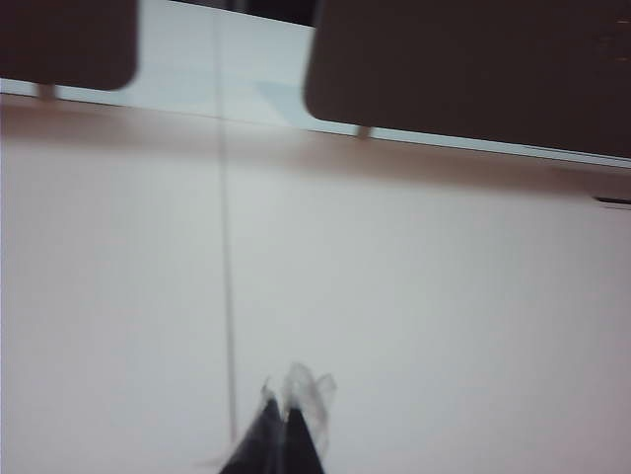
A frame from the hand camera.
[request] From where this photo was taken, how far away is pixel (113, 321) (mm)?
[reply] 290 mm.
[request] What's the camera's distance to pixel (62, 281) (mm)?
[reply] 308 mm.
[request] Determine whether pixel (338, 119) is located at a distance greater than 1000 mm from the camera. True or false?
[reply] False.
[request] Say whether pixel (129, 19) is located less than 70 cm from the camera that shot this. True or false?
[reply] True.
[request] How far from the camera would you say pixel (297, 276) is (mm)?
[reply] 364 mm.
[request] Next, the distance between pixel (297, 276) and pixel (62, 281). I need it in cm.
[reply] 16.7 cm.
